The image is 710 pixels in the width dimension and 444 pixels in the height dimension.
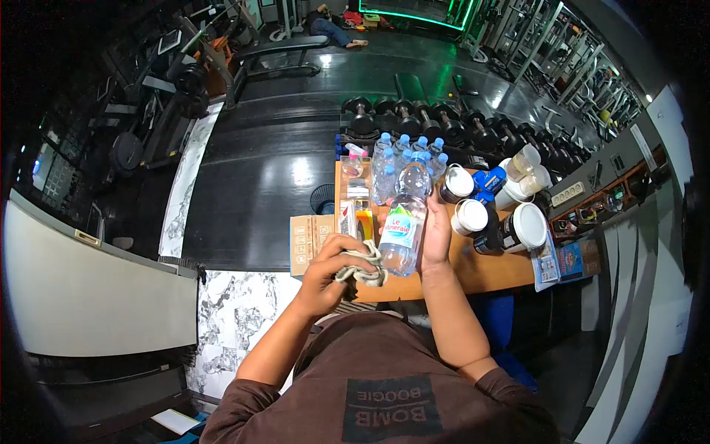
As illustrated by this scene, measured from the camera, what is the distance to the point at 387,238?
35.8 centimetres

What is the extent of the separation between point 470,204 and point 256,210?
149.5cm

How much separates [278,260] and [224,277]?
1.605 feet

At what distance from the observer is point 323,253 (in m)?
0.332

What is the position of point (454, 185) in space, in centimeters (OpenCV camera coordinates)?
(40.2, -18.7, 82.0)

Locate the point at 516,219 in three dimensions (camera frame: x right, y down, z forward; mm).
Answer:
(650, -54, 730)

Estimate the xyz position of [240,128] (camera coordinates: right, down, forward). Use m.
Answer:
(-1.171, -1.087, 1.982)

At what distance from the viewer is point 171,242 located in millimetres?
1558

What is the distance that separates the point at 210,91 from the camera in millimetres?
1755

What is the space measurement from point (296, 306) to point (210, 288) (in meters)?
1.599

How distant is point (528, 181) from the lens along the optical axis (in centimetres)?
70.4

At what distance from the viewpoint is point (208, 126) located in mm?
1983

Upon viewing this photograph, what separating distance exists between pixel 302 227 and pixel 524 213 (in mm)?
1143

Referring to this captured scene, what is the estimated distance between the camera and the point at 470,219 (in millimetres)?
785

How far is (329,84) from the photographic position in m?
2.293

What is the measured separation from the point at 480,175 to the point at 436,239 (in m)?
0.695

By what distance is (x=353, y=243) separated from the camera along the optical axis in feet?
1.085

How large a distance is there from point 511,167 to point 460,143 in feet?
1.051
